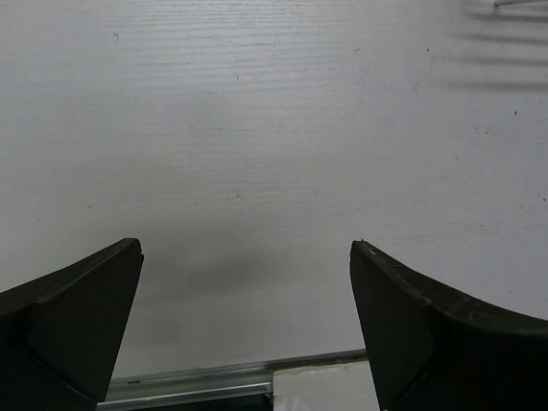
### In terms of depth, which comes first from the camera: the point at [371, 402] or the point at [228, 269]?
the point at [228, 269]

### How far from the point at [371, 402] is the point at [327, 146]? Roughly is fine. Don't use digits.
two hundred seventeen millimetres

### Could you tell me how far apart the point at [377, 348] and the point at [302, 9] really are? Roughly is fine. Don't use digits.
two hundred seven millimetres

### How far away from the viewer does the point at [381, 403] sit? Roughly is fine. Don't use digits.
one hundred thirteen millimetres

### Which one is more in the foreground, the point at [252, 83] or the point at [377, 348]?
the point at [377, 348]

